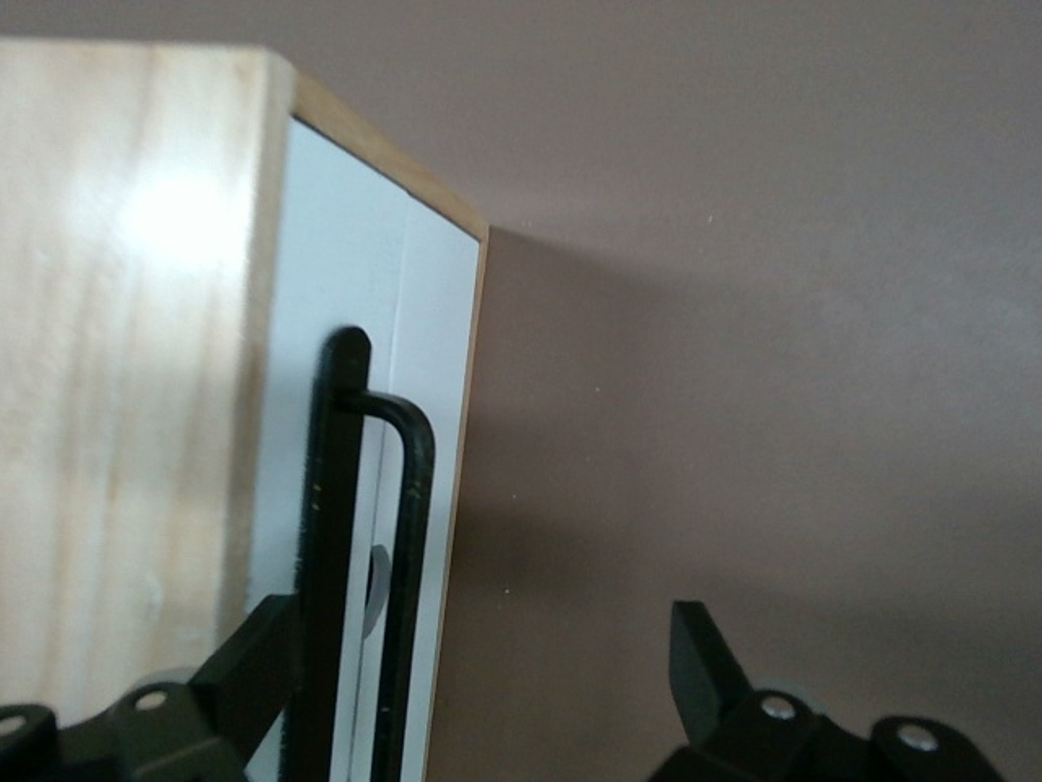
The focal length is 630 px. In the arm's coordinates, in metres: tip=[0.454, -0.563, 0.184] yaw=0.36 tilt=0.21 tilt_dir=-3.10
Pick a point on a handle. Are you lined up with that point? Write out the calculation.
Handle: pixel (411, 491)
Spot straight below the gripper: (575, 500)
Gap right in the picture ≈ -0.031 m
Gap up in the picture ≈ 0.033 m
Picture right, in the arm's axes = (cos(yaw), sin(yaw)) = (cos(0.36), sin(0.36)) = (0.936, 0.352)
Picture up, in the arm's axes = (-sin(yaw), cos(yaw)) = (-0.352, 0.936)
Move = gap right * picture right + gap up * picture up = -0.031 * (0.936, 0.352) + 0.033 * (-0.352, 0.936) = (-0.041, 0.020) m
Target = tip + move = (0.454, -0.563) + (-0.041, 0.020) = (0.413, -0.543) m
Distance to move = sqrt((-0.041)^2 + 0.020^2) = 0.046 m
Lined up (within 0.02 m)? 0.046 >= 0.02, so no
